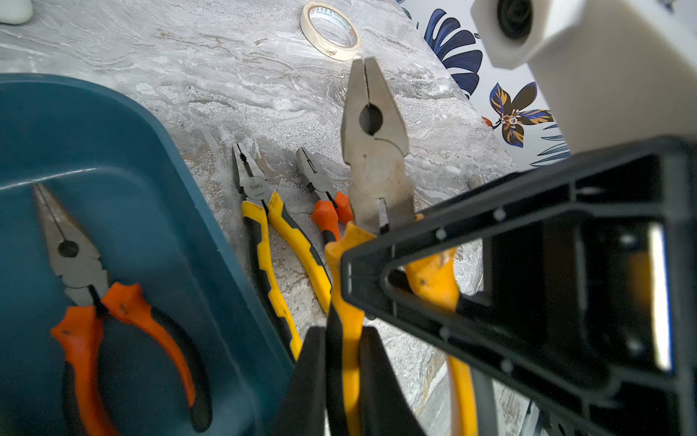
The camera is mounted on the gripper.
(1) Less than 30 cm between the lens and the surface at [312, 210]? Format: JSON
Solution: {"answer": true}
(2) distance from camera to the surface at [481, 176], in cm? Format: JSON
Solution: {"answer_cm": 40}
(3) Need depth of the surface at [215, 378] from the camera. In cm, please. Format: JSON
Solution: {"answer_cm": 15}
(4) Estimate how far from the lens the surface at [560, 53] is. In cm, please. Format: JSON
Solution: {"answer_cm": 7}
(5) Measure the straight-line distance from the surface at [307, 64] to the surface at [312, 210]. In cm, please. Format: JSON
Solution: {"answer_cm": 20}
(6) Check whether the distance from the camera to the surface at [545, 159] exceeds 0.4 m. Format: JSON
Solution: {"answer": true}
